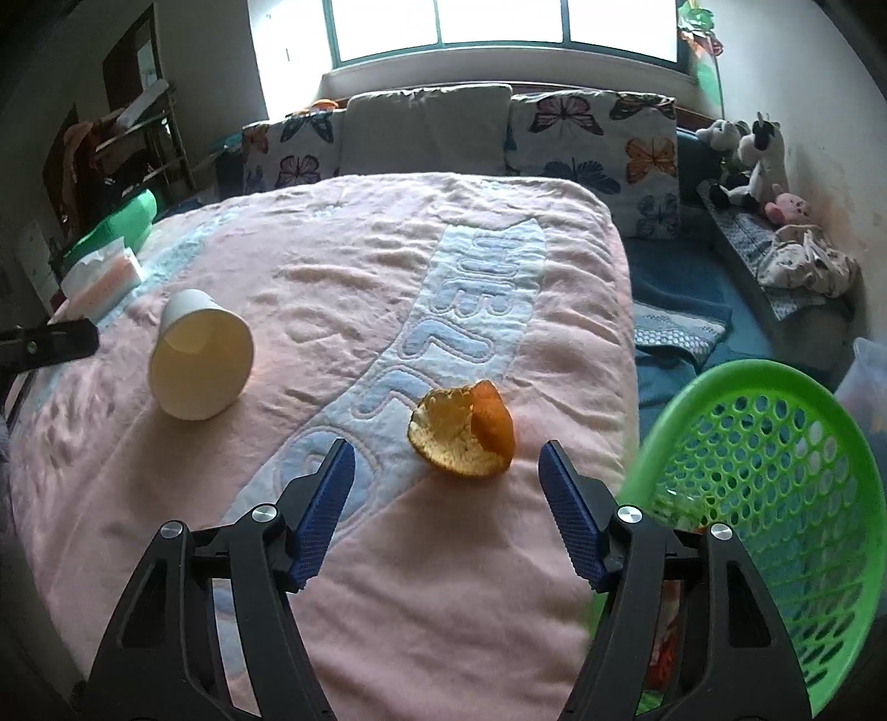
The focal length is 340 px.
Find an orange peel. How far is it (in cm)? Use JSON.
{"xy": [463, 435], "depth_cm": 14.2}
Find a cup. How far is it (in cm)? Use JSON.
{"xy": [200, 358], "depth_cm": 16.6}
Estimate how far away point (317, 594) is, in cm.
11.3
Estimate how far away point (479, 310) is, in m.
0.229
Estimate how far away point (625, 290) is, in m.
0.245
